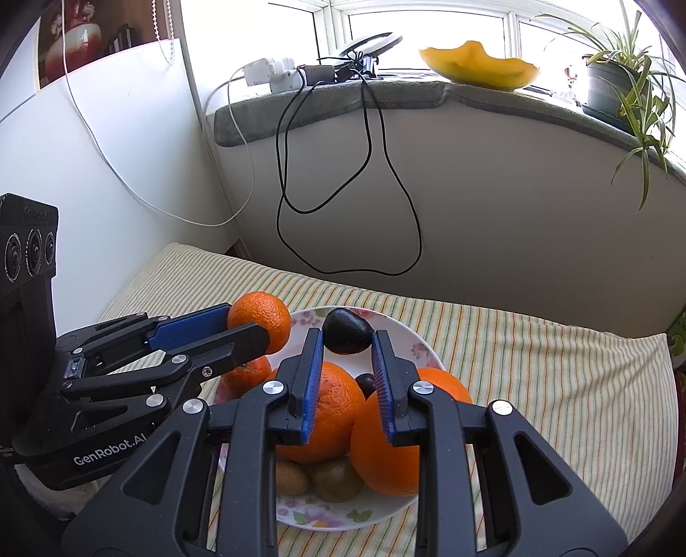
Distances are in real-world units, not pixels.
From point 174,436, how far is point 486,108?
0.384 m

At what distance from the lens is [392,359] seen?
0.305 feet

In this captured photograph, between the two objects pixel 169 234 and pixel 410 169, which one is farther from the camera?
pixel 169 234

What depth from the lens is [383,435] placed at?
102 mm

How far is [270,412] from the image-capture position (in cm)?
6.9

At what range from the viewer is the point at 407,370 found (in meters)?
0.089

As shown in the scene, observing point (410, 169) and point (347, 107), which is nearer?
point (347, 107)

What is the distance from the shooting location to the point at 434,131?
0.296 m

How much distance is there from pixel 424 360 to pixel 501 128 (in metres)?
0.292

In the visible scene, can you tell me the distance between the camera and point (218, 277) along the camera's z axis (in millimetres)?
318

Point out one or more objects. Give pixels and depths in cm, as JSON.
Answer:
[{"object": "plate", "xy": [412, 339], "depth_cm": 18.9}, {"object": "dark plum", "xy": [347, 336], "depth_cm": 11.5}]

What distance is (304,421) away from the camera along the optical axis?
2.67 inches

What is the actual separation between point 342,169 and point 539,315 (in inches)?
18.02

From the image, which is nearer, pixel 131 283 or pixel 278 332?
pixel 278 332

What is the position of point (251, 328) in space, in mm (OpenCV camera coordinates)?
(-44, 27, 116)

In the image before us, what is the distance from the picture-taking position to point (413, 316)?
0.240m

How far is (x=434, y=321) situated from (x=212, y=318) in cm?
18.6

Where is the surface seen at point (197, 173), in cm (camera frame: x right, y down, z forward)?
(-29.9, -19.6, 44.9)
